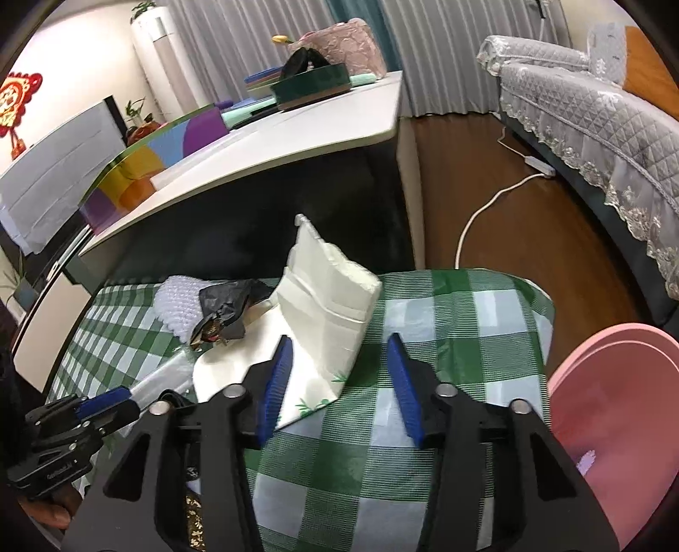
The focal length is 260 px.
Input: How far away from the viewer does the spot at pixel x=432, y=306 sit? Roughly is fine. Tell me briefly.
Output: Measured from the camera, the spot at pixel x=432, y=306 is 155 mm away.
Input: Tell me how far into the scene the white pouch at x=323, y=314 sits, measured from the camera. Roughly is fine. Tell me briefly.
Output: From where the picture was taken, the white pouch at x=323, y=314 is about 120 mm away.
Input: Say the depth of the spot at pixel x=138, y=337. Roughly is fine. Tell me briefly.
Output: The z-distance from the camera to the spot at pixel x=138, y=337 is 232 mm.
